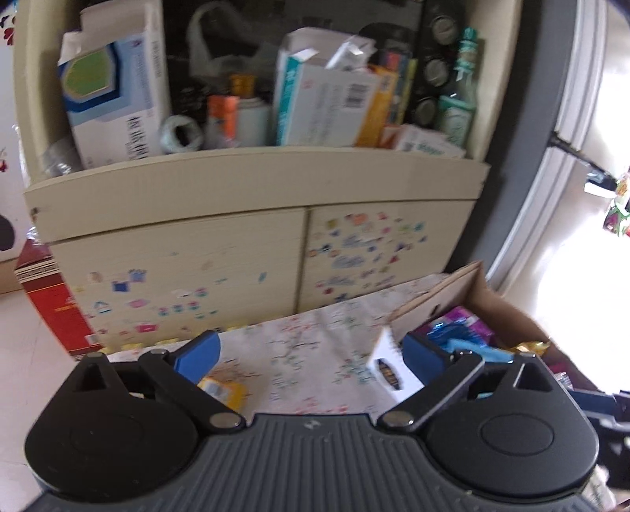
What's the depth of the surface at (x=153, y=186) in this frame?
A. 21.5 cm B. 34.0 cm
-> A. 21.5 cm
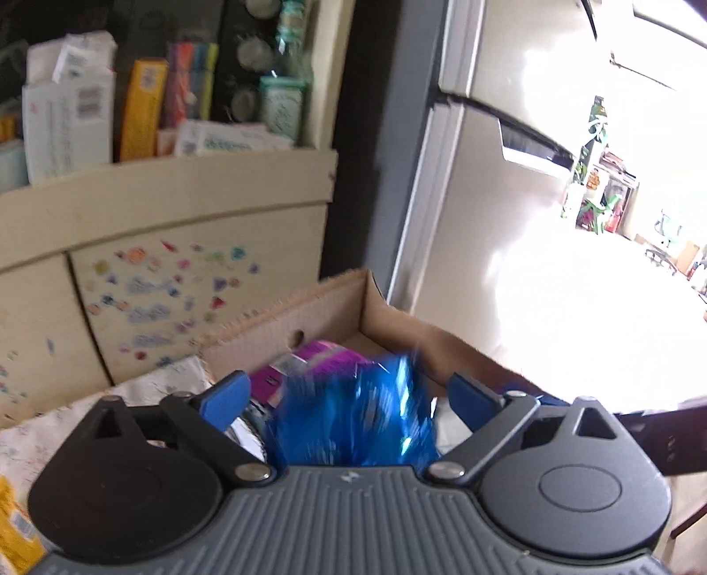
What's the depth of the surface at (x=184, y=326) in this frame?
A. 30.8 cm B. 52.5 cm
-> A. 30.8 cm
